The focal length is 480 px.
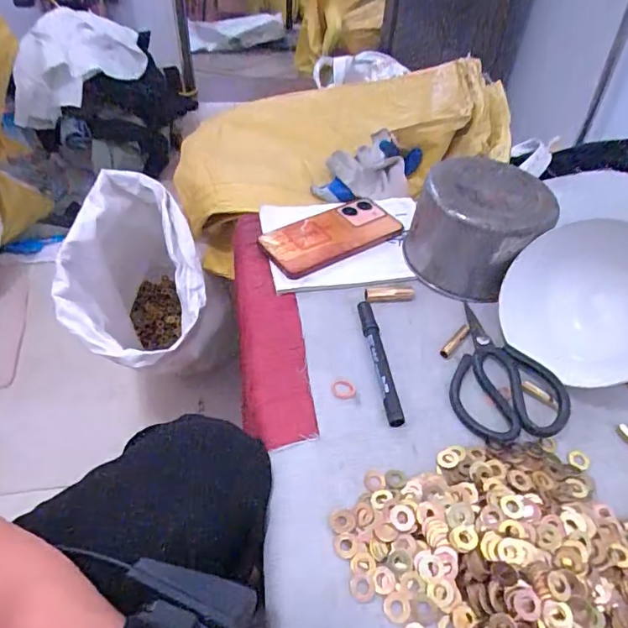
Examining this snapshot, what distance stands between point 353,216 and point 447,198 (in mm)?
128

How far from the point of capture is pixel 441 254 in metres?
0.487

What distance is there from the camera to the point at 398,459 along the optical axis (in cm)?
37.9

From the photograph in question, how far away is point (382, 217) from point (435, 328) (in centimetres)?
16.6

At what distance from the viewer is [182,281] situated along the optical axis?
693mm

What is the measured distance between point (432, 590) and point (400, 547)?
0.102ft

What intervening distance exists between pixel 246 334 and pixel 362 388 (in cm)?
12.8

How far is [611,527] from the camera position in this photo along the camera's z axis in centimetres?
34.7

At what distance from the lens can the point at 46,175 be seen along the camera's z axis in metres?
1.103

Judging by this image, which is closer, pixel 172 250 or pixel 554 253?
pixel 554 253

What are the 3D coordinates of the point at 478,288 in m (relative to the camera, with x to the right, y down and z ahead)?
(0.165, -0.026, 0.486)

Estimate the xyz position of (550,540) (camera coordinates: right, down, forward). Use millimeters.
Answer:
(153, 147, 314)

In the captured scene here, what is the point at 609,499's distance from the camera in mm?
362

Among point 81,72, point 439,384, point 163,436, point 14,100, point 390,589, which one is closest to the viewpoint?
point 390,589

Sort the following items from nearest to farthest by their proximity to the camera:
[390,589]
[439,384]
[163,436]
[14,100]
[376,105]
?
[390,589]
[163,436]
[439,384]
[376,105]
[14,100]

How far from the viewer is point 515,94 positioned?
1.004 metres

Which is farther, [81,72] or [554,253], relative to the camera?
[81,72]

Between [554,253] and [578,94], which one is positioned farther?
[578,94]

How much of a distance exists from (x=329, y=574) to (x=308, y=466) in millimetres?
77

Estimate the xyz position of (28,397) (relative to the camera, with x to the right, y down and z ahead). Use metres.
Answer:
(-0.530, 0.155, 0.897)

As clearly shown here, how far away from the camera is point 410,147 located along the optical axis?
71.7 centimetres

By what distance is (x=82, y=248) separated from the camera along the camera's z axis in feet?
2.200

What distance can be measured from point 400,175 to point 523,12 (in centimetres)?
41.4
